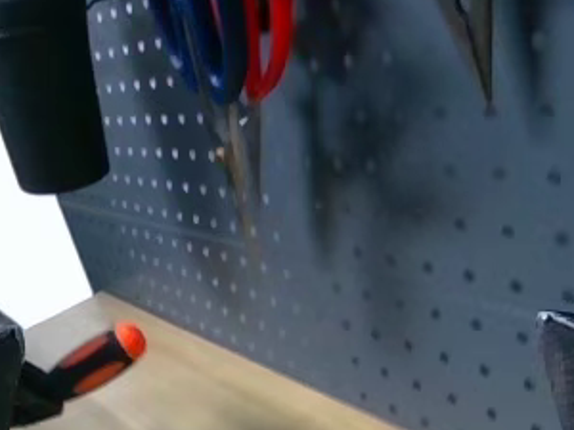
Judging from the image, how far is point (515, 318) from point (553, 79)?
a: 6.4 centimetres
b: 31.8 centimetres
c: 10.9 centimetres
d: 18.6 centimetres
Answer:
c
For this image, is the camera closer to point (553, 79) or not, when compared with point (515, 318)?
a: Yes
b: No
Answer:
a
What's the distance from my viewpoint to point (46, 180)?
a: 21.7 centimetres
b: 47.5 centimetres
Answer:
b
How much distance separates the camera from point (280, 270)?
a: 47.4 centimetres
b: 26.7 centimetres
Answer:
a
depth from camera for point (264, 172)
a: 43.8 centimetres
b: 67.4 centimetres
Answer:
a
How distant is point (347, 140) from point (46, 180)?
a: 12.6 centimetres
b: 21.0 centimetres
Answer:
b
